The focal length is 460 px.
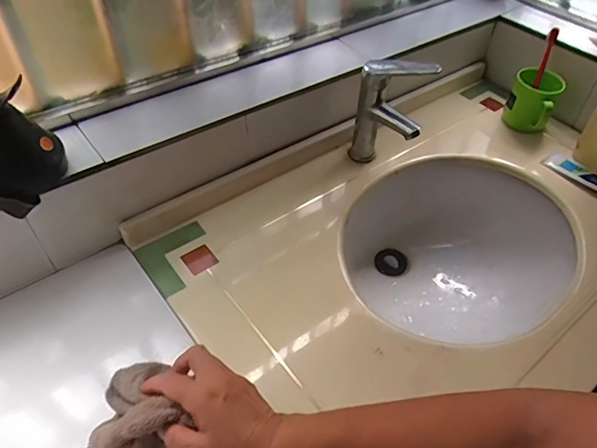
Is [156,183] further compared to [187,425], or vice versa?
[156,183]

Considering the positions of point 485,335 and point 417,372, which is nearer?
point 417,372

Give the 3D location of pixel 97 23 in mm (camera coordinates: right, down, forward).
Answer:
(-250, -251, 585)

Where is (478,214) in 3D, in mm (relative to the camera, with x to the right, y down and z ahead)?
(335, -18, 832)

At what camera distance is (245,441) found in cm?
37.3

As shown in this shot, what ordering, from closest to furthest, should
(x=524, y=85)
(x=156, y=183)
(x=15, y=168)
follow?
(x=15, y=168), (x=156, y=183), (x=524, y=85)

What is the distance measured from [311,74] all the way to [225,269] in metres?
0.450

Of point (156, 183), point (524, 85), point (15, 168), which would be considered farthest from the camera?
point (524, 85)

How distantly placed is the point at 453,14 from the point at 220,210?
65.6cm

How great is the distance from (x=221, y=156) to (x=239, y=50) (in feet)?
0.551

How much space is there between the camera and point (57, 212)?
624 mm

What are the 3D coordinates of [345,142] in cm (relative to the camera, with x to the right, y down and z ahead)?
(8.1, -14.0, 78.3)

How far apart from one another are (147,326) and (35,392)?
0.762ft

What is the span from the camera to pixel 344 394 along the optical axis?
51.4 cm

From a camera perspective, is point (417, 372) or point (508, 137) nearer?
point (417, 372)

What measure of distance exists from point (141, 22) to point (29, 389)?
714 mm

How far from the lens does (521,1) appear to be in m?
0.931

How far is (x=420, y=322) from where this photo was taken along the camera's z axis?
0.776m

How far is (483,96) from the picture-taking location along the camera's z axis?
0.937 m

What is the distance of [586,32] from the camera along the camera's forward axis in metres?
0.884

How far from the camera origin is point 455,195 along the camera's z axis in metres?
0.836

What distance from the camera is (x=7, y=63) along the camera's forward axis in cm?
54.6

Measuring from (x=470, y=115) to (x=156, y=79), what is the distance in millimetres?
665
